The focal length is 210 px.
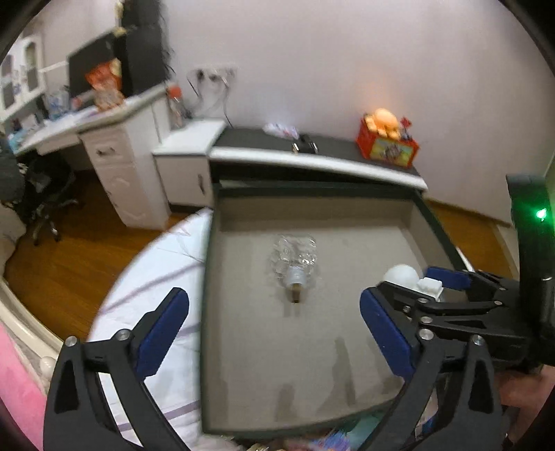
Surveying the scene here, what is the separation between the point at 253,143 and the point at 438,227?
97.1cm

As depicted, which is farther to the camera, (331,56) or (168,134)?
(168,134)

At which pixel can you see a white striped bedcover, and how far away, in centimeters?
(163, 278), 20.7 centimeters

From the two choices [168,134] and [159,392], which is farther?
[168,134]

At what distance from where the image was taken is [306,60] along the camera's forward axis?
2.798 feet

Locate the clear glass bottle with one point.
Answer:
[295, 258]

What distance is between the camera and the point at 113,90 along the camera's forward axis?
55.6 cm

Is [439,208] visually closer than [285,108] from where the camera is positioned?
No

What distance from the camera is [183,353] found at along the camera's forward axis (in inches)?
6.26

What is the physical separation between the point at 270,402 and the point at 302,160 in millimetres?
944

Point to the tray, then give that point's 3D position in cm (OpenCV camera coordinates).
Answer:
(208, 284), at (-5.6, 4.9, 17.7)

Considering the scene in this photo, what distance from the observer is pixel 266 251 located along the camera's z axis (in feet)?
0.783

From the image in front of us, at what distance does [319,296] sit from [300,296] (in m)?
0.020

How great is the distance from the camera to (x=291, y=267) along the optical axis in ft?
0.679

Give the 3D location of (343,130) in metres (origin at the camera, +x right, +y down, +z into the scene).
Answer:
(0.430, -0.592, 1.150)

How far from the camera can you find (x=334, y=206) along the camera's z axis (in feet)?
0.873

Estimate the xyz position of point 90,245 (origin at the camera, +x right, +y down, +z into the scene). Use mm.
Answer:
(-1175, 106, 1002)

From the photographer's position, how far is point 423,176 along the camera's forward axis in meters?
1.293

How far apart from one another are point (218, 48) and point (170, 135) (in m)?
0.564

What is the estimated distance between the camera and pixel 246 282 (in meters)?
0.212
